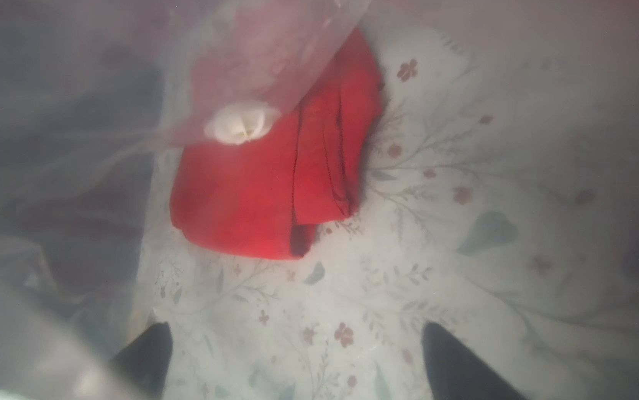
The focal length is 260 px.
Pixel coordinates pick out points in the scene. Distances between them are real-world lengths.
> how far point (x=159, y=265) from point (x=160, y=339)
40.9 centimeters
> How much further from the camera does point (x=355, y=312) appear to be than point (x=160, y=339)?
12.2 centimeters, approximately.
> dist point (x=566, y=376) to point (x=138, y=329)?
Looks like 54.7 centimeters.
> i need the depth for point (x=341, y=234)
I'd say 22.7 centimeters.
> Can you tell me whether point (x=347, y=337) or point (x=138, y=329) is closer to the camera?
Point (x=347, y=337), it seems.
> Point (x=566, y=376) is how far from the camera?
13.9 centimeters, roughly.
> Can you measure point (x=355, y=312) to point (x=347, y=337)?
It's about 2.0 centimeters.
> From this vantage point, how far off is point (x=159, y=265)?
Somewhere near 42.5 centimeters.
